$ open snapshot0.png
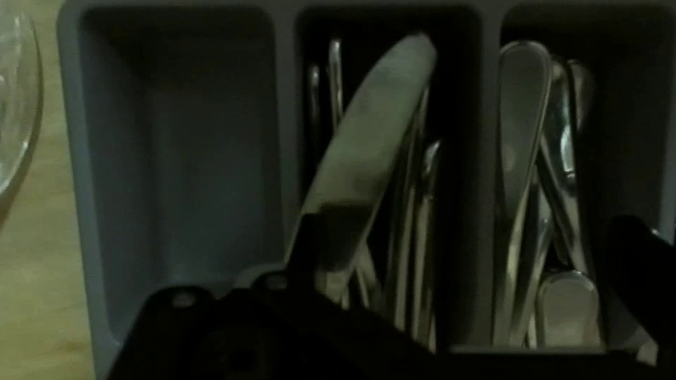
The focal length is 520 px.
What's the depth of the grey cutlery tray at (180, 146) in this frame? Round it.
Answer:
It's about 21 cm away.
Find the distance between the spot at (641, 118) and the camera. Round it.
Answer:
Close to 18 cm.
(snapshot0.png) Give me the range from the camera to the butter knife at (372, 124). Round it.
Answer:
It's about 15 cm away.
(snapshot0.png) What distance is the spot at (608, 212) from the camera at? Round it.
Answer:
20 cm.
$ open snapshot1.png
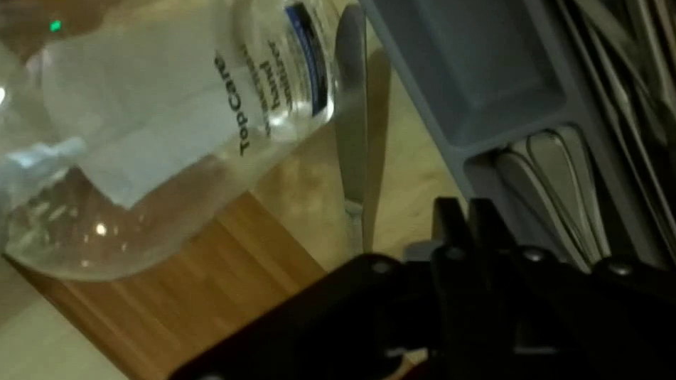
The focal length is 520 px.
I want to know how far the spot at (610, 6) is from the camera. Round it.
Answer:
21 cm, roughly.
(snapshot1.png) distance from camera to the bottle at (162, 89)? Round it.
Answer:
Approximately 18 cm.
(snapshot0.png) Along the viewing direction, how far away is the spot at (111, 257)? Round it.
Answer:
Its depth is about 18 cm.
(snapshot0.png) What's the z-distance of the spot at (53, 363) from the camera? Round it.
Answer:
Close to 23 cm.
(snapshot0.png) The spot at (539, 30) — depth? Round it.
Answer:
Approximately 18 cm.
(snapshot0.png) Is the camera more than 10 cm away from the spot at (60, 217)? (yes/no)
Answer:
yes
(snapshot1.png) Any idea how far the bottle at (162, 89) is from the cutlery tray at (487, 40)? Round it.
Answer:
Around 17 cm.
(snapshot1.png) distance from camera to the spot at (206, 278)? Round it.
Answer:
I'd estimate 192 cm.
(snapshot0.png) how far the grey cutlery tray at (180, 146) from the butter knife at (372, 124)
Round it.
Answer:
Just about 9 cm.
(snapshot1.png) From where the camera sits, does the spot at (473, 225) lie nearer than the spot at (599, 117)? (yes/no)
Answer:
yes
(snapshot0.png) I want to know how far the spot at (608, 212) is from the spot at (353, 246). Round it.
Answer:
roughly 11 cm
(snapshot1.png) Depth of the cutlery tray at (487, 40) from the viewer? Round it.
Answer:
27 cm, roughly.
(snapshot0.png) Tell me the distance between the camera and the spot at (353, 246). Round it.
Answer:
15 cm, roughly.
